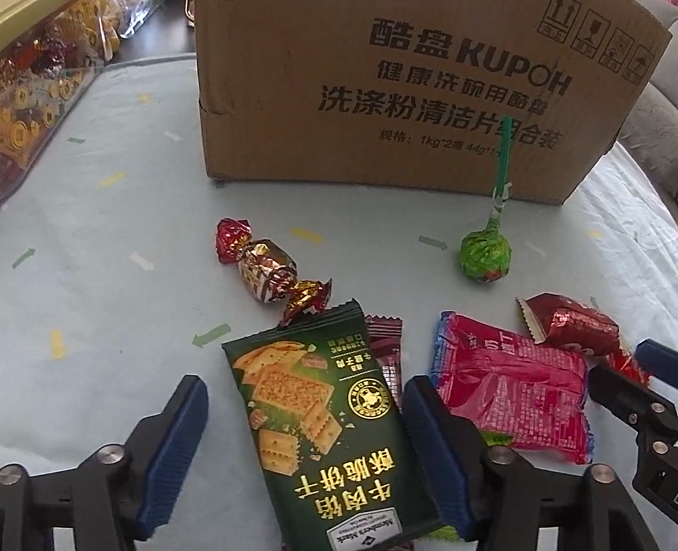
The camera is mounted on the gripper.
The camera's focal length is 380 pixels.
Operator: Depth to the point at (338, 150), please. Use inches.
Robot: Around 6.9 in.
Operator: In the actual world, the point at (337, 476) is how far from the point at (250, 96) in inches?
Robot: Around 5.7 in.
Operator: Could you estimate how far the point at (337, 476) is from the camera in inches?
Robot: Around 3.8 in.
